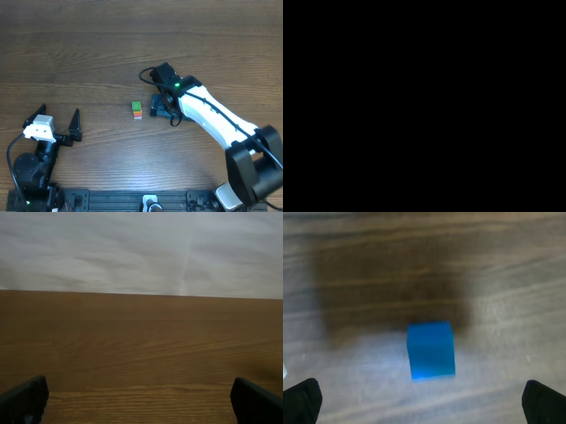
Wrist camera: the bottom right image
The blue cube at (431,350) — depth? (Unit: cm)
It's roughly 11.4 cm from the lens.
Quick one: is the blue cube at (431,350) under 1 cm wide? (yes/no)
no
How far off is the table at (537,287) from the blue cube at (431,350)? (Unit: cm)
Roughly 7.9 cm in a straight line.
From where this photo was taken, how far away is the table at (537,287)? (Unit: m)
Looks like 0.129 m.
